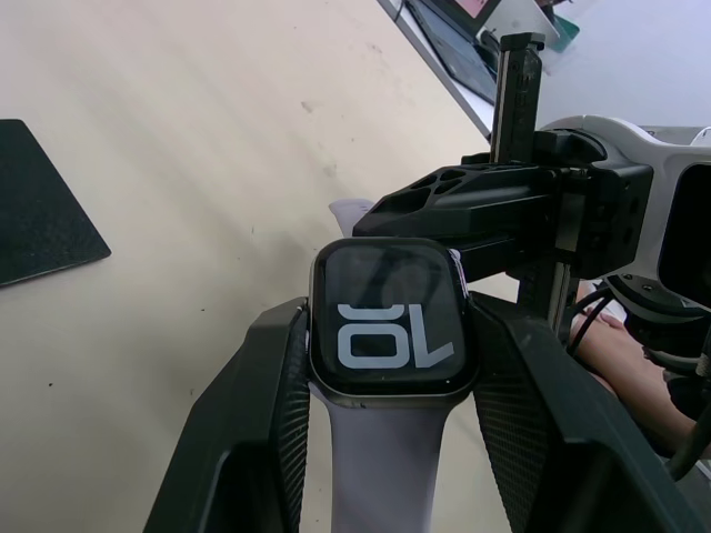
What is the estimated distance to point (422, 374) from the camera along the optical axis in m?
0.084

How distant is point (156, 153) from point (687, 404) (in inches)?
13.14

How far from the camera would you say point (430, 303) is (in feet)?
0.304

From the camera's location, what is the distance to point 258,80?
0.898 ft

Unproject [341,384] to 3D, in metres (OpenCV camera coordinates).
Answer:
(-0.002, 0.023, 0.083)

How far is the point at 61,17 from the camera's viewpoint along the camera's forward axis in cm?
19.0

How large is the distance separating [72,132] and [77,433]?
11.2 centimetres

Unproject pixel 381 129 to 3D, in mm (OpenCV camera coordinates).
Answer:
(27, -115, 370)

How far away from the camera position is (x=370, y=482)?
91 millimetres

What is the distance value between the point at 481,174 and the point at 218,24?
231 mm

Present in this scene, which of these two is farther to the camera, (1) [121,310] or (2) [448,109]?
(2) [448,109]

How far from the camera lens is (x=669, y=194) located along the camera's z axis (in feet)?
0.448

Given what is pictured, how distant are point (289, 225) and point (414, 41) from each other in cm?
59.1

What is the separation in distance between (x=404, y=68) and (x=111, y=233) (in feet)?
1.454

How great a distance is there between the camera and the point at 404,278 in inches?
3.80

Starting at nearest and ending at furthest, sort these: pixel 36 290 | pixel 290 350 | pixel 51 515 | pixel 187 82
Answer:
pixel 290 350, pixel 51 515, pixel 36 290, pixel 187 82

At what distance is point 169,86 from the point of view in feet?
0.704

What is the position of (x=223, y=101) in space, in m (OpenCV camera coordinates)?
(-0.069, -0.089, 0.238)

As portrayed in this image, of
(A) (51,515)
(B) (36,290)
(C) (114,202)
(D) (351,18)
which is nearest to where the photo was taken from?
(A) (51,515)

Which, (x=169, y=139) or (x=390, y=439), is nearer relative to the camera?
(x=390, y=439)

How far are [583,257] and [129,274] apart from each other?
0.503ft

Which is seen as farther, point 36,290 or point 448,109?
point 448,109

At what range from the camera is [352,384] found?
3.28 inches
